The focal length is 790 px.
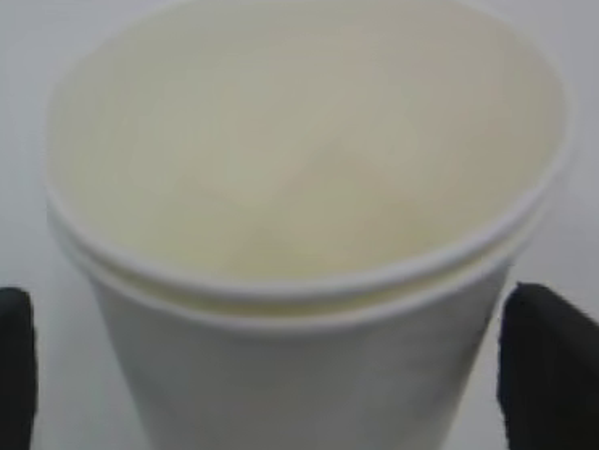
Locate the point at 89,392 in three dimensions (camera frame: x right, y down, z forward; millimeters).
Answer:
(-43, 34, 164)

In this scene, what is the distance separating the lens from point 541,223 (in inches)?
7.79

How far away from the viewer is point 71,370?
168 millimetres

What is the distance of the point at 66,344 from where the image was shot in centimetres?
17.3

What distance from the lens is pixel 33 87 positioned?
247mm

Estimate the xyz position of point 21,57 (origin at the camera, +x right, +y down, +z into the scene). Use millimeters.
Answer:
(-94, -57, 261)

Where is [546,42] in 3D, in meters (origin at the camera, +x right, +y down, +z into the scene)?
(0.083, -0.062, 0.268)

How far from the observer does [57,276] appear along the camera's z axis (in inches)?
7.38

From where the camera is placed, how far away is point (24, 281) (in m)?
0.186

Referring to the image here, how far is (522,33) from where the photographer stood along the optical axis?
0.267 meters

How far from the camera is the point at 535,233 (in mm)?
195

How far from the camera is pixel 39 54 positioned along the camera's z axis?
263mm
